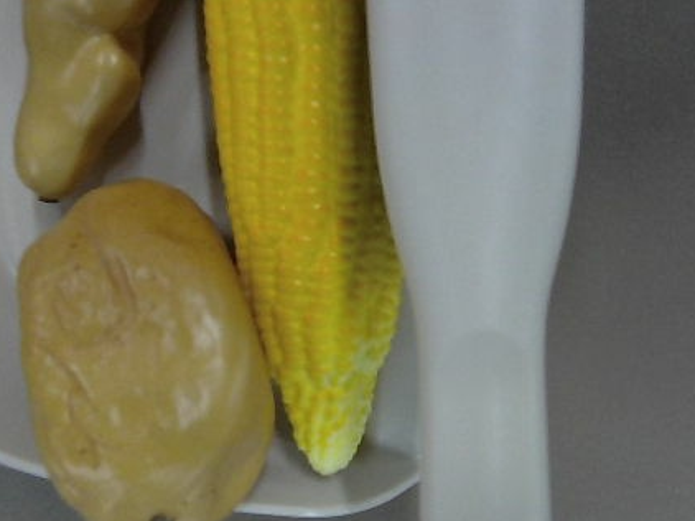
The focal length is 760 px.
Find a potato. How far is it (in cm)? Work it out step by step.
Position in the image: (150, 398)
Opposite edges: (29, 397), (256, 332)
Span in pixels = √((256 - 29)² + (397 - 332)²) = 236 px
True span ≈ 5.2 cm
Distance = focal length · true span / span in pixels = 760 · 5.2 / 236 = 16.7 cm
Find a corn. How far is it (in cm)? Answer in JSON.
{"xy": [320, 266], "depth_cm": 17.9}
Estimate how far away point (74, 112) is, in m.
0.203
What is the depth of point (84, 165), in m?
0.213
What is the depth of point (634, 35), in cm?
20.8
